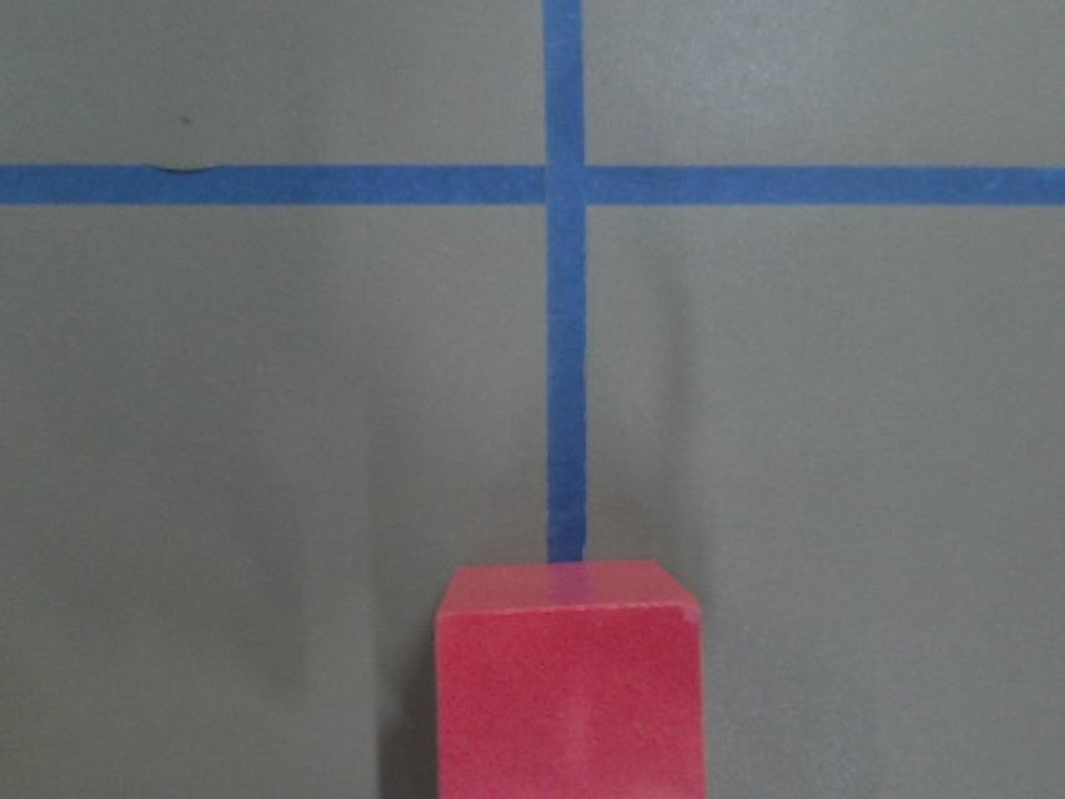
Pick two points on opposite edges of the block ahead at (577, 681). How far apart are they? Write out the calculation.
Real size ≈ 4.8 cm
Endpoints: (438, 685), (700, 678)
Apparent size = √((700 - 438)² + (685 - 678)²) = 262 px
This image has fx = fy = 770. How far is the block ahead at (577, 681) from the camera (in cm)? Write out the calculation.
Depth = focal length × real size / apparent size = 770 × 4.8 / 262 = 14.1 cm
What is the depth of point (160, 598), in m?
0.192
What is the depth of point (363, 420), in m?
0.195
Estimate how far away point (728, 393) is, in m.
0.197
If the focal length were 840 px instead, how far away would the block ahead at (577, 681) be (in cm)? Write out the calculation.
Depth = focal length × real size / apparent size = 840 × 4.8 / 262 = 15.4 cm
